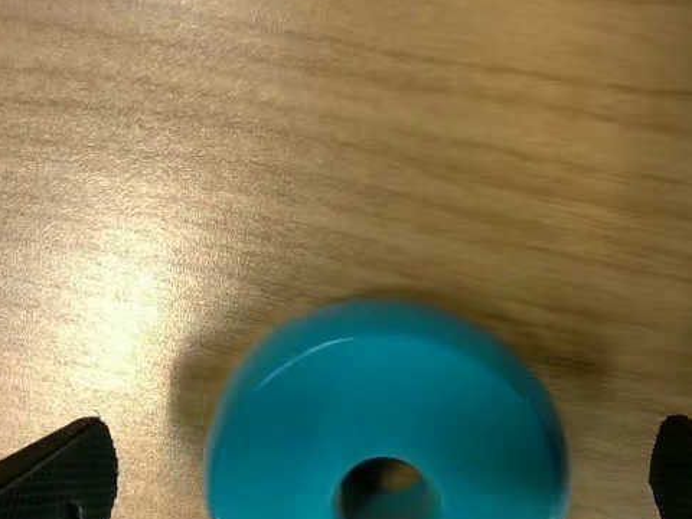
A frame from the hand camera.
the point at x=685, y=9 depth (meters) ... 0.094
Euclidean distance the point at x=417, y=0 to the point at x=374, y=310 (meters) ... 0.056
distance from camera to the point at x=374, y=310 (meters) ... 0.094
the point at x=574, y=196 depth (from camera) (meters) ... 0.101
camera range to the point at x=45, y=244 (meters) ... 0.110
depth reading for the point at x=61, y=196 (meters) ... 0.109
